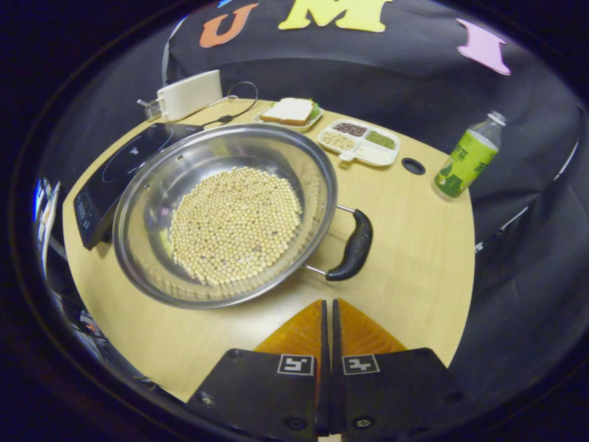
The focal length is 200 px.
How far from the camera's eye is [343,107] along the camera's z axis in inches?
21.24

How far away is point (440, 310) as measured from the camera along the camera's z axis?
0.577 feet

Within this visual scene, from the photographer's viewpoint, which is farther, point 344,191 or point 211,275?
point 344,191

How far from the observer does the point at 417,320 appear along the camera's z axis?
174 mm

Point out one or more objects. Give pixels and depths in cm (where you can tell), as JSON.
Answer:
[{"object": "wooden table", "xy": [418, 245], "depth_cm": 23.7}, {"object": "cooktop", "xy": [116, 172]}, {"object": "pot", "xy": [223, 215], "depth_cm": 23.7}]

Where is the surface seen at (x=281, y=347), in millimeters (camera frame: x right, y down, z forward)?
(-9, 71, 80)

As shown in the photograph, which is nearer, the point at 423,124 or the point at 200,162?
the point at 200,162

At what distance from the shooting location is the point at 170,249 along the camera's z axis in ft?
0.692

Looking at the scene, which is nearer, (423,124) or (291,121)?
(291,121)

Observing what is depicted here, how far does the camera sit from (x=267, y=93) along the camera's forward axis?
0.596 meters

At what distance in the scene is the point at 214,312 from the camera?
0.193 meters

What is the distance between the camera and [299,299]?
205 millimetres

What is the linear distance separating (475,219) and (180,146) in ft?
3.110

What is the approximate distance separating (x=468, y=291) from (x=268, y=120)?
1.738ft

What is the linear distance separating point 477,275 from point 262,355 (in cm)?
97.9

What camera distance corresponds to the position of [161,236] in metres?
0.216

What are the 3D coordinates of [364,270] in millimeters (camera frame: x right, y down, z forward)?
(83, 69, 222)

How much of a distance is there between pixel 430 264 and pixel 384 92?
56.4 cm
